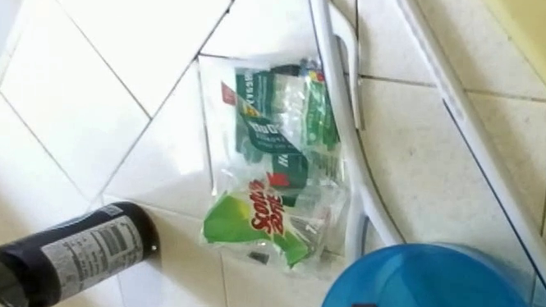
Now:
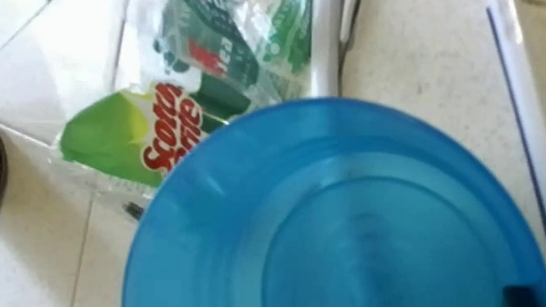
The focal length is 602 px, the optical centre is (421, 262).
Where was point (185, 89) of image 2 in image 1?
[266, 182]
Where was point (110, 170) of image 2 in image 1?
[235, 239]
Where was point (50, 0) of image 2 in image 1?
[151, 119]
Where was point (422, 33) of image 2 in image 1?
[403, 117]
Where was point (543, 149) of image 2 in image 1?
[495, 183]
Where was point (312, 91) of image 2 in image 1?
[345, 160]
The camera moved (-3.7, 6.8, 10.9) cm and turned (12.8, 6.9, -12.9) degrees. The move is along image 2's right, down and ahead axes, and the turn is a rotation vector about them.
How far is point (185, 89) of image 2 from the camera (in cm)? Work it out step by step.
Same point in image 1: (266, 182)
Lens distortion: small
Without the rotation = (266, 182) rotated by (-12.8, -6.9, 12.9) degrees = (196, 274)
Parallax in y = 274 - 89 = 185 px
Pixels from centre = 274 - 262 = 12 px
Depth = (focal length · move down - pixels from centre · move ahead) / parallax = (602 · 6.8 - 12 · 10.9) / 185 = (4093.6 - 130.8) / 185 = 3962.8 / 185 = 21.4 cm
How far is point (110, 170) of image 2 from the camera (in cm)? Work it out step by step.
Same point in image 1: (235, 239)
Lens distortion: small
Without the rotation = (235, 239) rotated by (-12.8, -6.9, 12.9) degrees = (145, 324)
Parallax in y = 324 - 170 = 154 px
Pixels from centre = 324 - 262 = 62 px
Depth = (focal length · move down - pixels from centre · move ahead) / parallax = (602 · 6.8 - 62 · 10.9) / 154 = (4093.6 - 675.8) / 154 = 3417.8 / 154 = 22.2 cm
